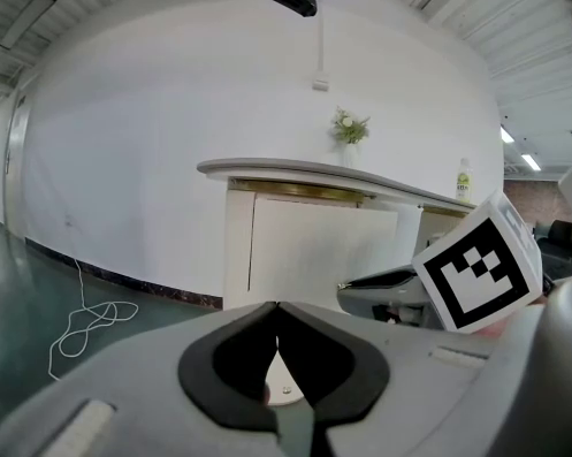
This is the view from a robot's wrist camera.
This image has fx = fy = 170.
### Say which is more distant from the camera: the spot at pixel x=216, y=97 or the spot at pixel x=403, y=220.
The spot at pixel x=403, y=220

### How far does the camera sit from the spot at pixel x=272, y=101 (inches)?
29.4 in

### How far is the spot at pixel x=359, y=84 from me, looking through this camera (inches)?
29.8 in

### What's the distance to the spot at pixel x=215, y=261 from the camera position (inches)?
35.1 in

### Can you tell if the spot at pixel x=155, y=249 is closer to the camera than the spot at pixel x=212, y=98? Return a boolean.
False

### Please give distance of the spot at pixel x=403, y=220 from the spot at pixel x=215, y=261. [inches]
42.8 in

### how far between the spot at pixel x=272, y=101 and the spot at pixel x=212, y=98
[inches]
12.4 in

